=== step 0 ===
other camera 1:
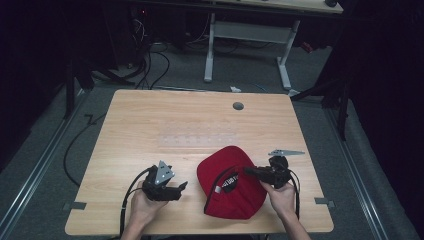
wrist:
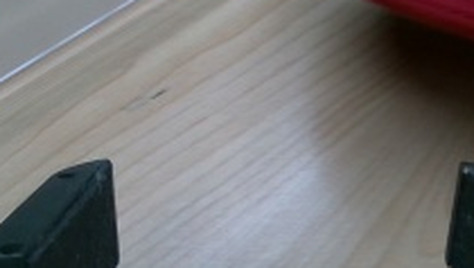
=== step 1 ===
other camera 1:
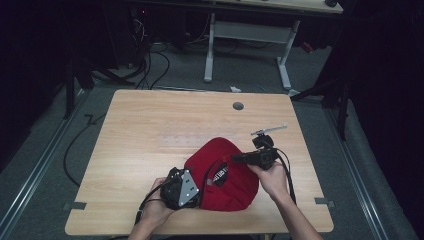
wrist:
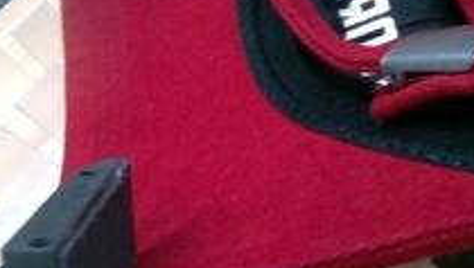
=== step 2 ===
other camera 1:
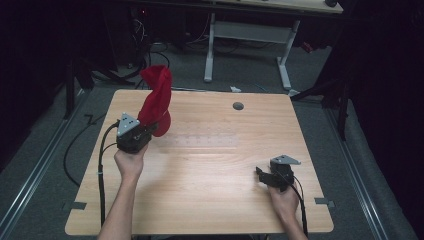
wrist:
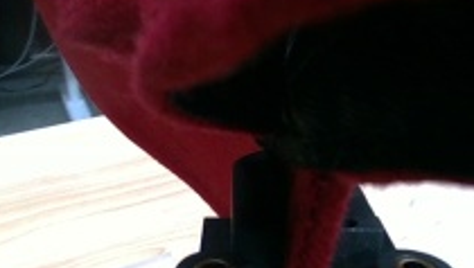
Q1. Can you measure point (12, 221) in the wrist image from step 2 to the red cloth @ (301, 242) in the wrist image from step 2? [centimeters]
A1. That's roughly 29.4 cm.

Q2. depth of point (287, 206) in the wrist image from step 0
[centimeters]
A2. It's 15.5 cm away.

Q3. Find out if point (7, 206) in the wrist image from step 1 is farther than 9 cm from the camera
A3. yep

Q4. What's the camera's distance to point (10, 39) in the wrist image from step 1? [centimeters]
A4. Estimated at 25.9 cm.

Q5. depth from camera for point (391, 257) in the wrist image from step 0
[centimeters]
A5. About 14.1 cm.

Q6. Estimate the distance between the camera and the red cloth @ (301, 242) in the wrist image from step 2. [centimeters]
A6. Depth: 7.5 cm.

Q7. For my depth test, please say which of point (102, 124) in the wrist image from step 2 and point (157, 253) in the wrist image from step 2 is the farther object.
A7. Point (102, 124) in the wrist image from step 2 is deeper.

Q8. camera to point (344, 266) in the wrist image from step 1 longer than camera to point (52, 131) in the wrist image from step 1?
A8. nope

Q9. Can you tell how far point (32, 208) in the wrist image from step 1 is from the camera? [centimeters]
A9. 23.9 cm, roughly.

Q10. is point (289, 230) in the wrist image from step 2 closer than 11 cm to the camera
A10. yep

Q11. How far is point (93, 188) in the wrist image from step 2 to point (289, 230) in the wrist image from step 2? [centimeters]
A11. It comes to 29.6 cm.

